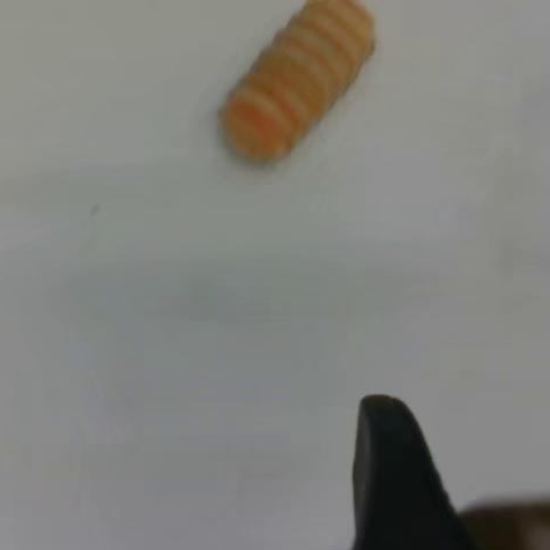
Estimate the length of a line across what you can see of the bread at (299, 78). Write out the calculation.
Physical span ≈ 6.2 cm
Endpoints: (265, 49), (331, 106)
Span in the image = √((331 − 265)² + (106 − 49)²) = 87 px
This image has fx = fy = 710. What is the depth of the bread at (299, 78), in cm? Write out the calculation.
Depth = focal length × physical span / span in the image = 710 × 6.2 / 87 = 50.6 cm
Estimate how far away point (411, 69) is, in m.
0.539
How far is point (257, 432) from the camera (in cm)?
43.2
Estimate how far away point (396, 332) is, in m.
0.456
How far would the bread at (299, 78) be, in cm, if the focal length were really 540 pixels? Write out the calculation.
Depth = focal length × physical span / span in the image = 540 × 6.2 / 87 = 38.5 cm
